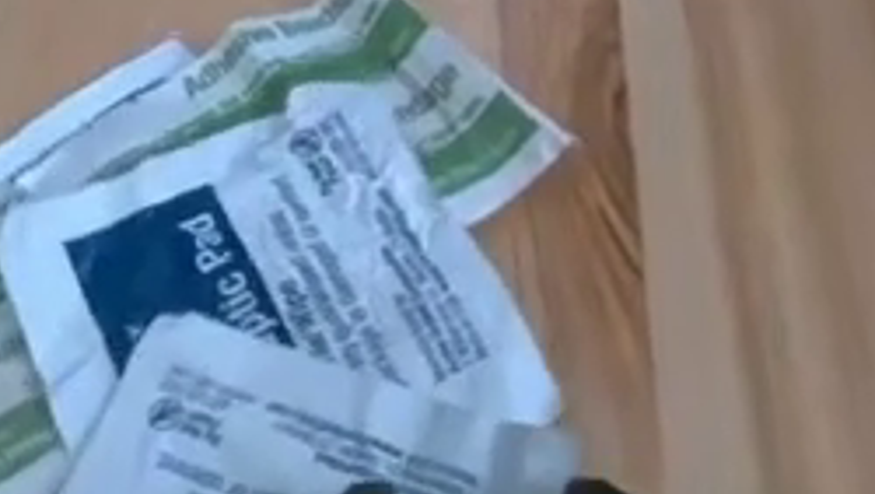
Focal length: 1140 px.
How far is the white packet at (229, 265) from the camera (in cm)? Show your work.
Real size ~ 5.4 cm
Edges: (9, 277), (481, 252)
Size in pixels = sqrt((481 - 9)**2 + (277 - 252)**2) = 473 px
Distance from the camera = focal length * real size / size in pixels = 1140 * 5.4 / 473 = 13.0 cm
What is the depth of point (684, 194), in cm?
13.0
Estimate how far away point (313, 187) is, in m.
0.129
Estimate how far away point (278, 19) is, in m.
0.145
